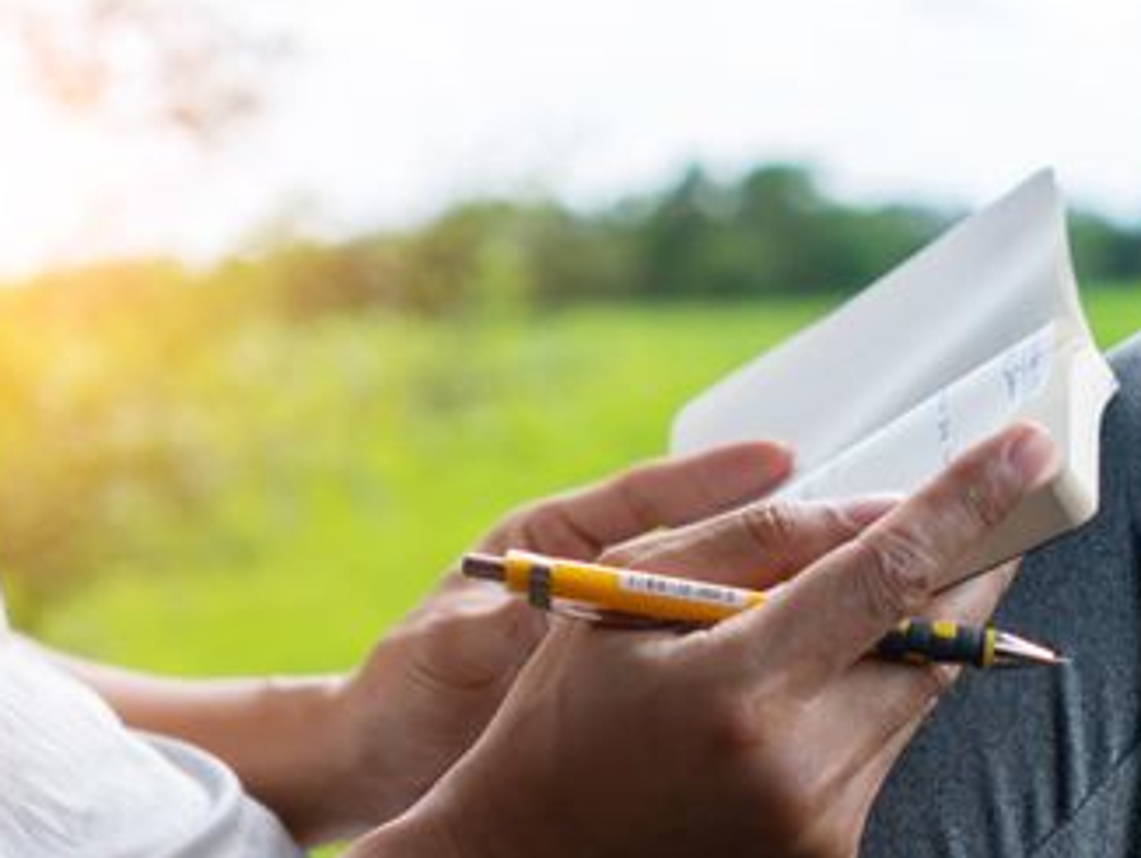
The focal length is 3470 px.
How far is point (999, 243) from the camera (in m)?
0.910
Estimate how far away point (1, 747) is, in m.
0.946
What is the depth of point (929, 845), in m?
0.832
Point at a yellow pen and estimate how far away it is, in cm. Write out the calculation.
Position in the image: (722, 600)
Edge pixels: (463, 565), (1058, 663)
Span in the image = sqrt((1058 - 463)**2 + (663 - 565)**2) = 603 px
True span ~ 13.8 cm
Distance from the camera = focal length * true span / span in the image = 3470 * 13.8 / 603 = 79.4 cm
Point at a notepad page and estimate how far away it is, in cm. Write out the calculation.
Position in the image: (904, 334)
Edge pixels: (673, 450), (1065, 239)
Span in the image = sqrt((1065 - 673)**2 + (450 - 239)**2) = 445 px
True span ~ 12.1 cm
Distance from the camera = focal length * true span / span in the image = 3470 * 12.1 / 445 = 94.4 cm
